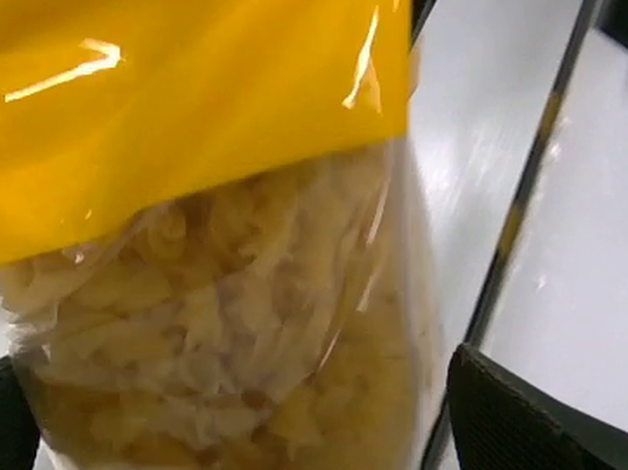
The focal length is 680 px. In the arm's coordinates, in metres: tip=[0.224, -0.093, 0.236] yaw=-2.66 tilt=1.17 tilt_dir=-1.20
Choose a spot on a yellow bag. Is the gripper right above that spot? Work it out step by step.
Yellow bag: at (151, 51)
Going straight down, the gripper lands at: (244, 358)
Error right in the picture: about -0.027 m
Error up in the picture: about 0.042 m
Picture right, in the arm's axes = (cos(yaw), sin(yaw)) = (cos(-2.66), sin(-2.66)) = (-0.886, -0.463)
Picture up, in the arm's axes = (-sin(yaw), cos(yaw)) = (0.463, -0.886)
Move = error right * picture right + error up * picture up = -0.027 * (-0.886, -0.463) + 0.042 * (0.463, -0.886) = (0.043, -0.025) m
Goal = tip + move = (0.224, -0.093) + (0.043, -0.025) = (0.267, -0.118) m
Length of the move = sqrt(0.043^2 + (-0.025)^2) = 0.050 m
Lined up (within 0.02 m)? 0.050 >= 0.02, so no
